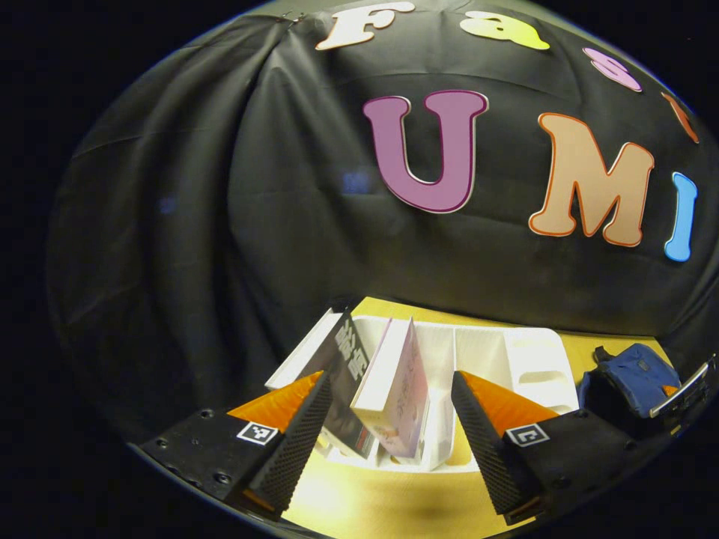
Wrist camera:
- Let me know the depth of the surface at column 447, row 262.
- About 55.6 centimeters from the camera.
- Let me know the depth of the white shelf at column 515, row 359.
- About 26.7 centimeters from the camera.
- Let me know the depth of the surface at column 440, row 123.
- About 36.7 centimeters from the camera.
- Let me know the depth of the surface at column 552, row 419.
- About 5.2 centimeters from the camera.
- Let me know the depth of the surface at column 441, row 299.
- About 63.1 centimeters from the camera.
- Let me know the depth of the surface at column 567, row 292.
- About 43.2 centimeters from the camera.
